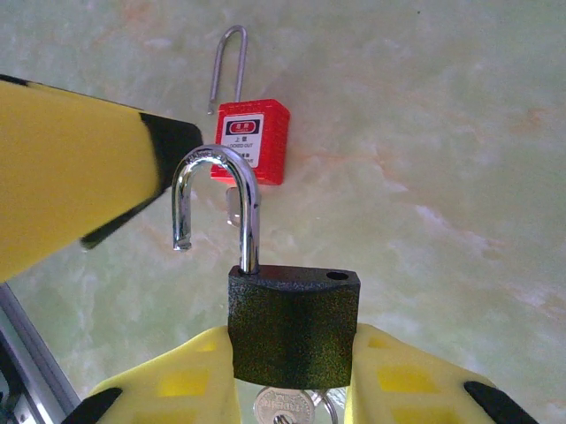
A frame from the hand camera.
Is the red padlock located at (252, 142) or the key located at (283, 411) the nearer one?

Closer: the key

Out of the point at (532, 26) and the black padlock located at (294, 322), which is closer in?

The black padlock located at (294, 322) is closest.

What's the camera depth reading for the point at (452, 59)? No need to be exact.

That's 7 inches.

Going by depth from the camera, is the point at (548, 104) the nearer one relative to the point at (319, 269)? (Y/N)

N

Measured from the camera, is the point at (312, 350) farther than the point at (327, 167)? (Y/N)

N

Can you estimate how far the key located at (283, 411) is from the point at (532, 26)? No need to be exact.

That's roughly 7 inches.

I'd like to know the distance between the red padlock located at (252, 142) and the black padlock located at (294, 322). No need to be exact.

5 inches or so.

